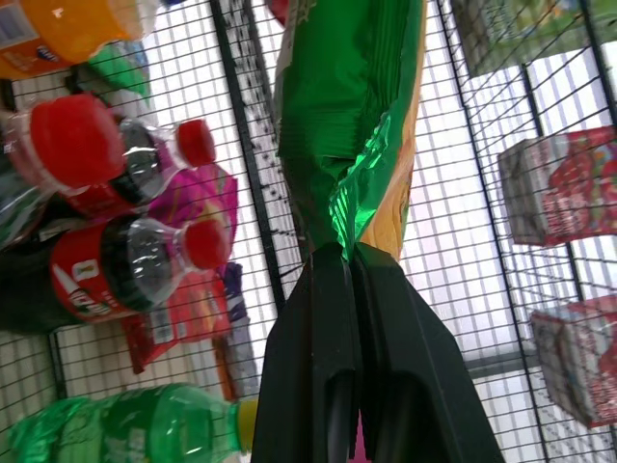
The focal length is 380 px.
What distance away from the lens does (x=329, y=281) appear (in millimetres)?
76

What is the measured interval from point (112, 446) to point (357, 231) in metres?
0.201

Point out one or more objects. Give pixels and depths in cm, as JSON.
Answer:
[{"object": "green crisp bag", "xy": [352, 107], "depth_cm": 9.8}]

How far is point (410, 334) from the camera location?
65 mm

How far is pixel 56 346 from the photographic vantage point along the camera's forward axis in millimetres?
294

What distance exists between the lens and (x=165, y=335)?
38.5 cm

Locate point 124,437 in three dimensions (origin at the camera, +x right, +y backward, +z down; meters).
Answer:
(-0.100, -0.207, 0.114)

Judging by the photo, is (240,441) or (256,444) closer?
(256,444)

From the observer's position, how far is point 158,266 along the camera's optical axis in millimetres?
220

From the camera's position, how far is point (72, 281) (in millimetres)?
205

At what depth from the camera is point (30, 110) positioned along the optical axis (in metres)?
0.137

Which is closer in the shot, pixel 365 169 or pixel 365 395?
pixel 365 395

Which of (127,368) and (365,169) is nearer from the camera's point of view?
(365,169)

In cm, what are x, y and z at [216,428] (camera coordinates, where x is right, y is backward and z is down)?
(-5.3, -22.2, 11.7)

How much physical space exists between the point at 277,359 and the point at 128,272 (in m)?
0.171

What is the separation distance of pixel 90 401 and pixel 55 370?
0.083m

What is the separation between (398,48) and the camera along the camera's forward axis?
9.9 cm
